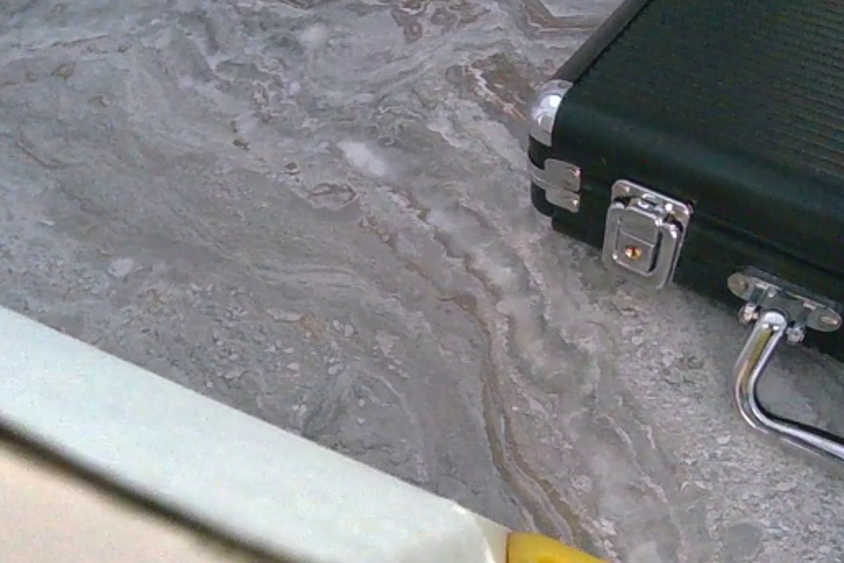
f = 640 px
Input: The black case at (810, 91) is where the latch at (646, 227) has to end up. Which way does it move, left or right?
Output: right
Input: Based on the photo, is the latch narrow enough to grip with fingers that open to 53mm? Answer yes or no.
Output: yes
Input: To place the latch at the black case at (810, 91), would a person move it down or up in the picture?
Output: up
